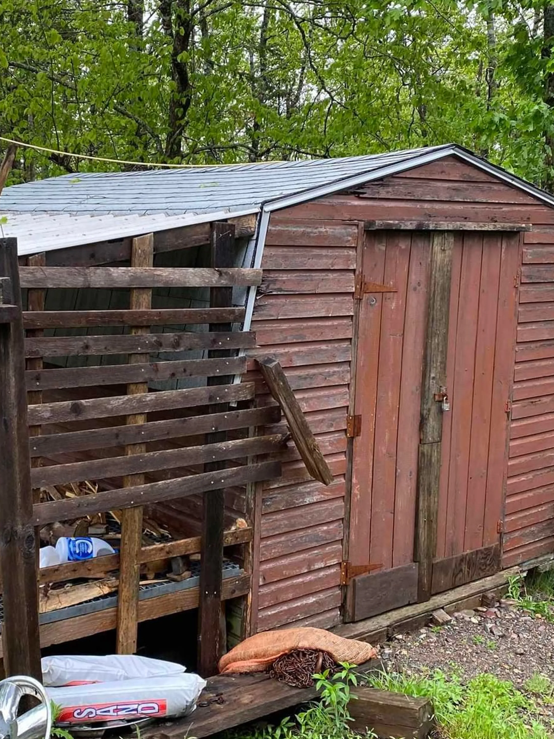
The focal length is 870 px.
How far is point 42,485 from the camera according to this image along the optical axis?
13.6ft

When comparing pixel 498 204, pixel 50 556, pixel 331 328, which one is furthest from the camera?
pixel 498 204

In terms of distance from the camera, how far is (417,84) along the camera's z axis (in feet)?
45.4

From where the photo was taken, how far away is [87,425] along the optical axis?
228 inches

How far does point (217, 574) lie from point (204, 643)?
1.49ft

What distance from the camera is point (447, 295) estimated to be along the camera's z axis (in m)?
6.59

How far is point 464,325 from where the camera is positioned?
682 cm

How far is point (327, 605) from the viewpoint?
6.01m

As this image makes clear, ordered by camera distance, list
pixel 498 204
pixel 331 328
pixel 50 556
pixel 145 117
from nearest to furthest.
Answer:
pixel 50 556
pixel 331 328
pixel 498 204
pixel 145 117

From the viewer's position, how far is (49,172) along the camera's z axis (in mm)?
17152

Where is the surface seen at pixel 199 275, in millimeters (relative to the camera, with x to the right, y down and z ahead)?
(-438, -528, 4864)

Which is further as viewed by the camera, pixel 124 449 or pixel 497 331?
pixel 497 331

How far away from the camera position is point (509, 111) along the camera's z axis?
32.1 feet

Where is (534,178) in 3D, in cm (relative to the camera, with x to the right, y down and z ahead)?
(275, -206, 956)

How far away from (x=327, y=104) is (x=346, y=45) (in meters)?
0.92

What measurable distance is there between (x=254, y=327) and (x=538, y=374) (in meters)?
3.37

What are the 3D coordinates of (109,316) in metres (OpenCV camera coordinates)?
(-0.87, -0.27, 4.44)

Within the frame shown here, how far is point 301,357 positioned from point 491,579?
120 inches

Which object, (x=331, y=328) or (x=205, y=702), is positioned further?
(x=331, y=328)

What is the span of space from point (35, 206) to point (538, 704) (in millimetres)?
5589

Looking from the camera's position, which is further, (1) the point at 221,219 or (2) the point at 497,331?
(2) the point at 497,331

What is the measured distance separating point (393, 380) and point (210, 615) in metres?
2.14

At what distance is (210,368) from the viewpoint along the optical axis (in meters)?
4.96
